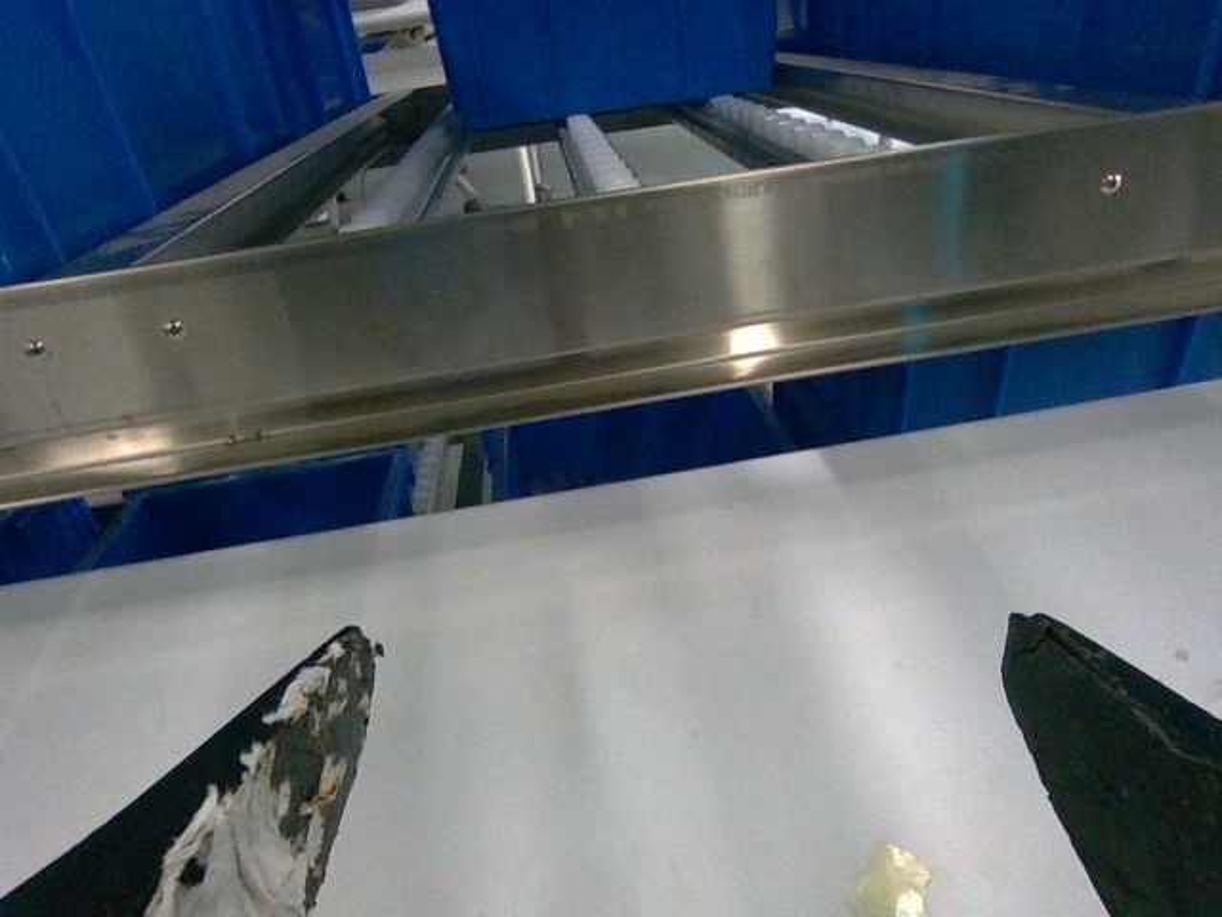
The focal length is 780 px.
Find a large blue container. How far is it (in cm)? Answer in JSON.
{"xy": [524, 58], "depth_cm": 73.7}
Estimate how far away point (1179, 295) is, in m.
0.383
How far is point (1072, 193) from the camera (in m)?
0.346
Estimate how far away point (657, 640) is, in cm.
36.6
